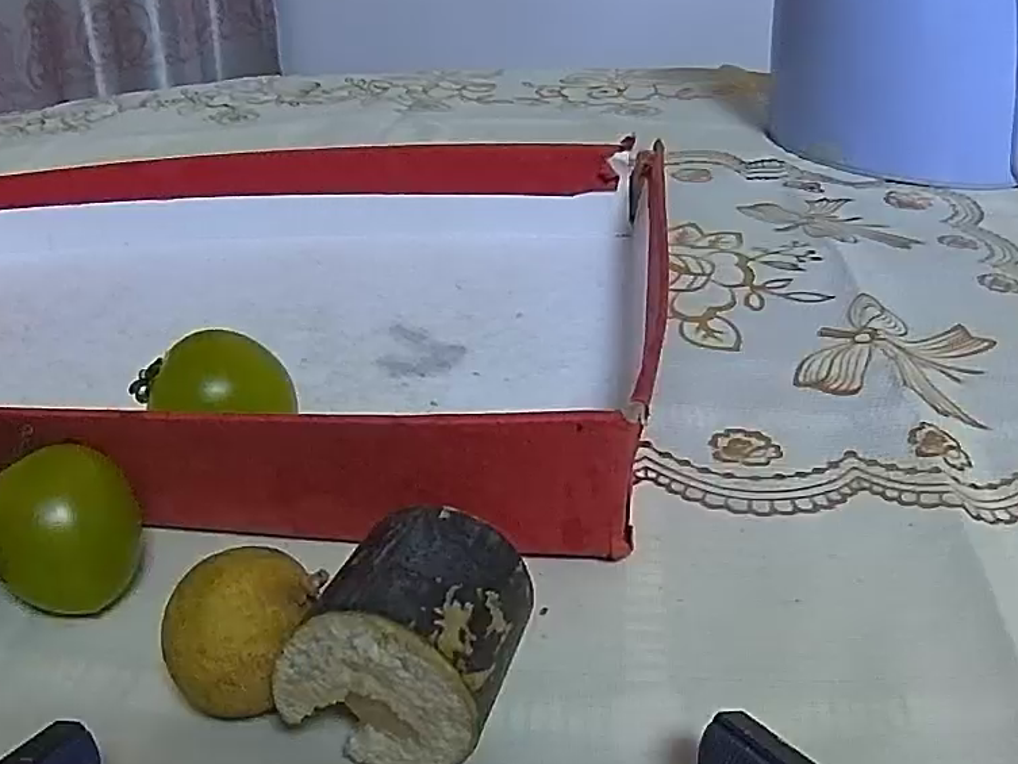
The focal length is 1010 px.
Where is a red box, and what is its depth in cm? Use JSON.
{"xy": [465, 308], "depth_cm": 31.7}
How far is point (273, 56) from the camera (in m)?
1.402
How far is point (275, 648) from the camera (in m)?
0.171
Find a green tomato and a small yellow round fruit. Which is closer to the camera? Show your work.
Green tomato: at (60, 515), depth ≈ 19.6 cm
Small yellow round fruit: at (241, 602), depth ≈ 17.3 cm
Compare the depths: 17.3 < 19.6
Closer: small yellow round fruit
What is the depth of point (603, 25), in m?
1.117
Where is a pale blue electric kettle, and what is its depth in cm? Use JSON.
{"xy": [917, 52], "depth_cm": 40.0}
